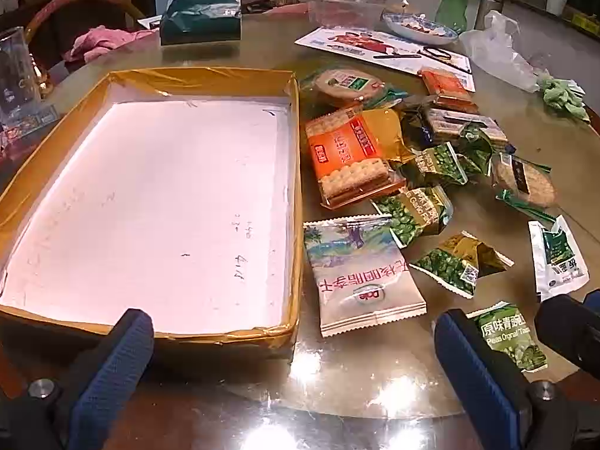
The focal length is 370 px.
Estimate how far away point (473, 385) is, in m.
0.08
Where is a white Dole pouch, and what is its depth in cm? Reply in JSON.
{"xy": [362, 277], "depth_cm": 22.4}
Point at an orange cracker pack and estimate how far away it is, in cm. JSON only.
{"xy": [347, 161], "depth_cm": 29.2}
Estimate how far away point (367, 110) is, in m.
0.37
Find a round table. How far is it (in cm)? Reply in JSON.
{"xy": [356, 410], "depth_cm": 20.4}
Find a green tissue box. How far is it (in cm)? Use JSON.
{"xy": [202, 16], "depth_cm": 53.7}
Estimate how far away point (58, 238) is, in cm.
24.3
